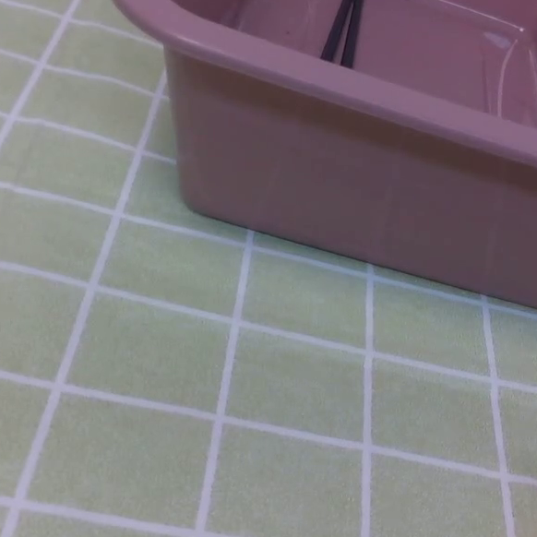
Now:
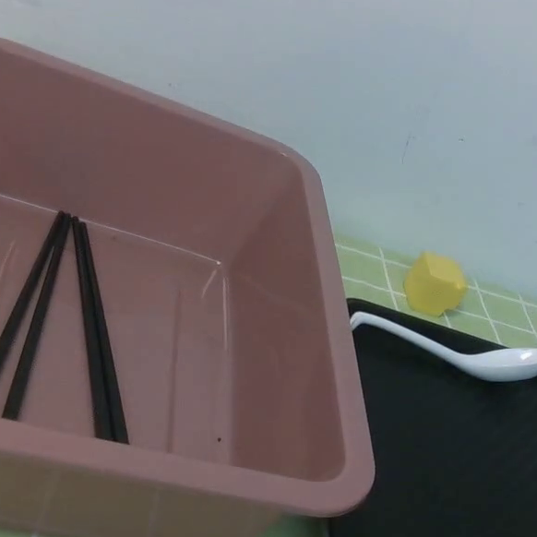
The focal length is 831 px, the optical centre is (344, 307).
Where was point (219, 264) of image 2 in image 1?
[522, 31]
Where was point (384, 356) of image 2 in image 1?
out of view
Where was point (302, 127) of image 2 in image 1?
out of view
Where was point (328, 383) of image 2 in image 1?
out of view
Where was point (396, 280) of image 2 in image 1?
out of view
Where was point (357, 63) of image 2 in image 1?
out of view
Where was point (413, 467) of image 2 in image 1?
out of view
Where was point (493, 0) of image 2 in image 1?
out of view
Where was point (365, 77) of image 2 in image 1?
out of view
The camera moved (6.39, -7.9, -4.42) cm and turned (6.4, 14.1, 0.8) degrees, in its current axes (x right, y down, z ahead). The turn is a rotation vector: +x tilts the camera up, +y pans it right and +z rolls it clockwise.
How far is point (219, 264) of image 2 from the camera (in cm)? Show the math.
Match in image 1: (522, 31)
Lens distortion: small
Without the rotation = (522, 31) rotated by (-6.4, -14.1, -0.8) degrees = (309, 135)
Shift in y = 135 - 264 = -129 px
Pixels from centre = 135 - 307 = -172 px
Depth = (focal length × move down - pixels from centre × move ahead) / shift = (831 × (-7.9) - (-172) × (-4.42)) / (-129) = (-6564.9 - 760.24) / (-129) = -7325.14 / (-129) = 56.8 cm
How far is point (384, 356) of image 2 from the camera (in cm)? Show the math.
Match in image 1: out of view, so can't triangulate
Estimated depth ≈ 57.8 cm
